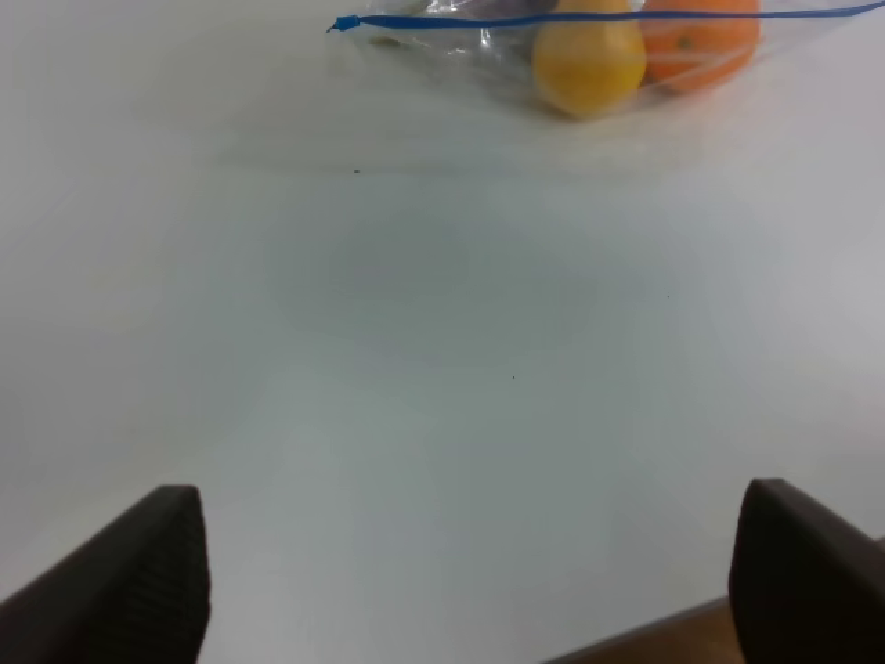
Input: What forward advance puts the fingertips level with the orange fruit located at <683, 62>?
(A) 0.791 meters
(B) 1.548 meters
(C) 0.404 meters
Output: (C) 0.404 meters
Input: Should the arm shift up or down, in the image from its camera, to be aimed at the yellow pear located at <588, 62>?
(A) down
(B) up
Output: (B) up
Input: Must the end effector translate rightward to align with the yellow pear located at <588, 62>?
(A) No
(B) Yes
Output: (B) Yes
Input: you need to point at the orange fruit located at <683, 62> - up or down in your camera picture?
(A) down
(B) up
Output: (B) up
